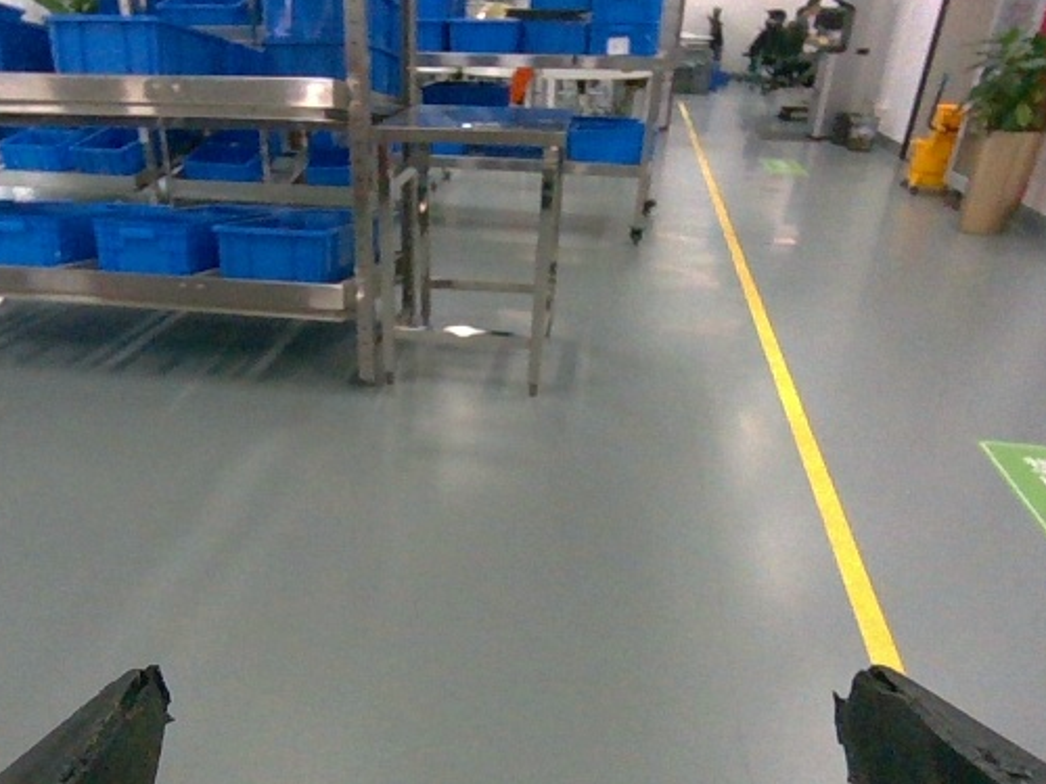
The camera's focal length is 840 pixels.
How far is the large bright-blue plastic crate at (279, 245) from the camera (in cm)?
248.2
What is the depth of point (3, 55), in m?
2.413
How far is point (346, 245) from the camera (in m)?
2.545
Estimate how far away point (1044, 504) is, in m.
2.086
